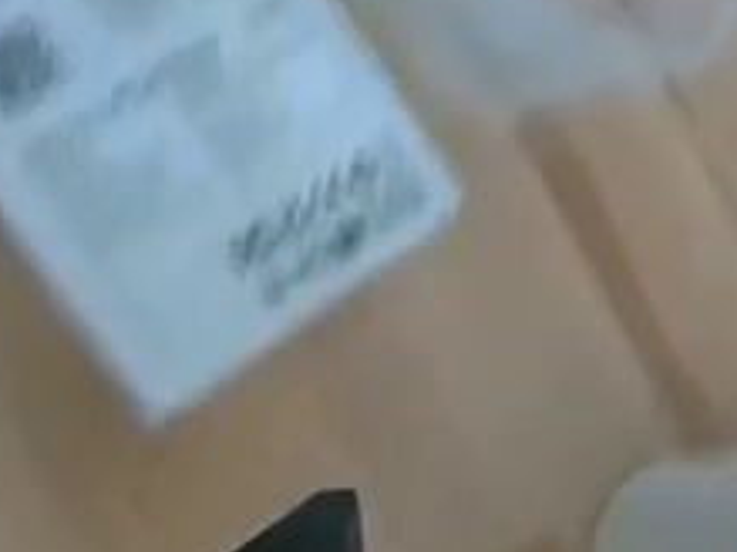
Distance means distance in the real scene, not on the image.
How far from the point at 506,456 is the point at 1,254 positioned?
0.398 ft

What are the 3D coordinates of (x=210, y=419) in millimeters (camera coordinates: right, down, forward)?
(-34, 32, 245)

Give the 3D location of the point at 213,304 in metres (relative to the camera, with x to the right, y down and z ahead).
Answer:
(-0.031, 0.006, 0.232)

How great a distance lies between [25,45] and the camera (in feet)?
0.75

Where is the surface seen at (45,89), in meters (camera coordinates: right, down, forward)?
(-0.063, -0.036, 0.229)

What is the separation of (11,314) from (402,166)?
8.9cm

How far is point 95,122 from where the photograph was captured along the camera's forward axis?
0.23m

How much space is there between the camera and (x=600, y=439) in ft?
0.88

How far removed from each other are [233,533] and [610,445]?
94 millimetres

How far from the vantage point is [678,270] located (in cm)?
27.8

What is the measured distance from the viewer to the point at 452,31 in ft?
0.89

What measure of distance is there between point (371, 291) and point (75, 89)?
0.08 metres

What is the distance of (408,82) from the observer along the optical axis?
0.27 m

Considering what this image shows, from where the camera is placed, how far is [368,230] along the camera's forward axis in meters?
0.24

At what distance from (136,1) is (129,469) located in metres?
0.10

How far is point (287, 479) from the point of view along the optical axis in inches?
9.75

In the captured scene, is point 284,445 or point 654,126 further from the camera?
point 654,126

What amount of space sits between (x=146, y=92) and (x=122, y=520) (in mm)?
90

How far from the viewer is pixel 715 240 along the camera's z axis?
281 millimetres

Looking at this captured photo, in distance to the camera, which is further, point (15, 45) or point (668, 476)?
point (668, 476)
